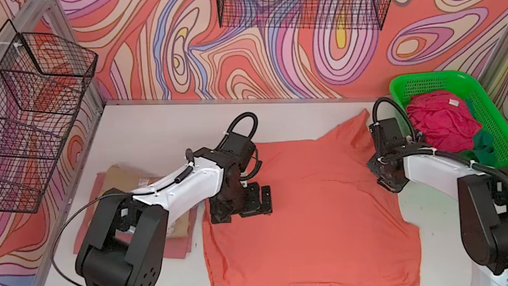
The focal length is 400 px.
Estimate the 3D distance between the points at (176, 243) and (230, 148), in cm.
29.4
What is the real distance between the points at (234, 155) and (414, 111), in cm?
59.8
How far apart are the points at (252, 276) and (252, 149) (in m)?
0.29
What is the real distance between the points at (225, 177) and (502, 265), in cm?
44.5
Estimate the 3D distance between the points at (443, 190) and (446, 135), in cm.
47.0
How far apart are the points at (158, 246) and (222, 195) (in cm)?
27.2
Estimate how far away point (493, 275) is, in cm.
56.2
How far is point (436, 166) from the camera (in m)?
0.67
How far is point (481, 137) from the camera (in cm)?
109.2
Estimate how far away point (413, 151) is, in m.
0.75
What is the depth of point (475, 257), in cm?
57.0
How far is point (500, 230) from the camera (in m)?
0.55
